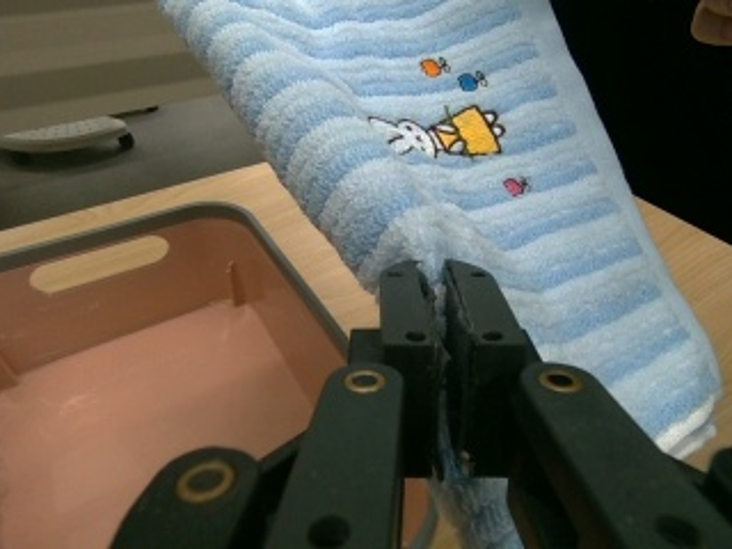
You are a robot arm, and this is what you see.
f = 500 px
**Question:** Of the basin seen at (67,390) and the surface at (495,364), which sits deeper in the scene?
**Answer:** basin seen at (67,390)

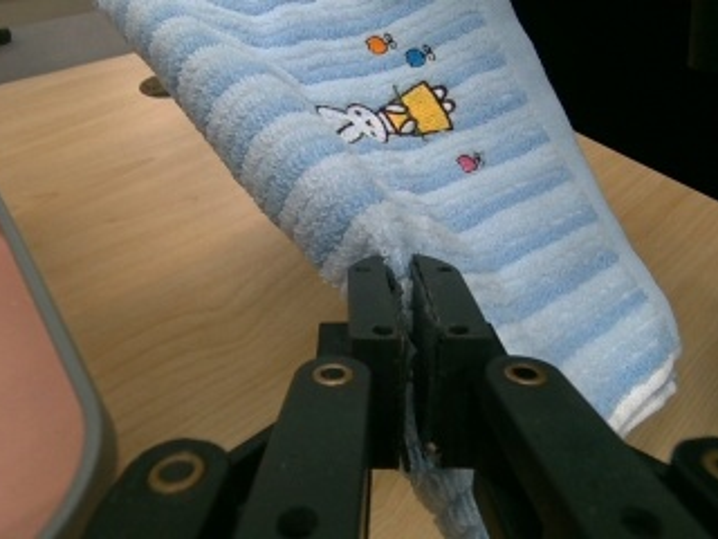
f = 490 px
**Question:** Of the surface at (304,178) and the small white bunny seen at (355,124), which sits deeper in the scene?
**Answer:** small white bunny seen at (355,124)

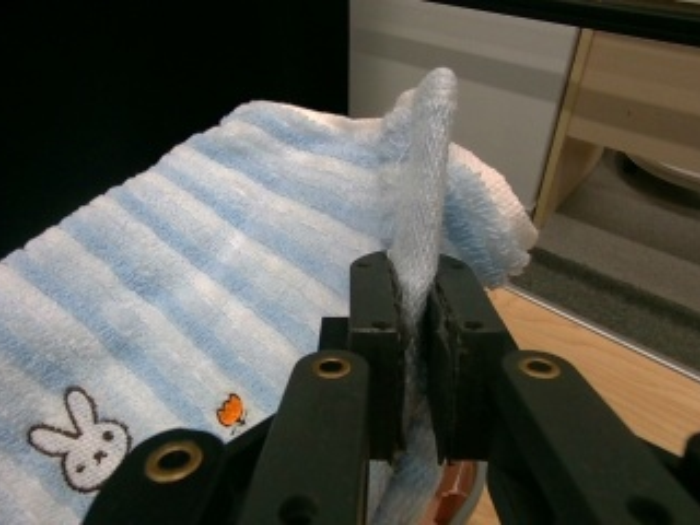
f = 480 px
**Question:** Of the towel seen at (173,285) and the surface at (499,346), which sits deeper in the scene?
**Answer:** towel seen at (173,285)

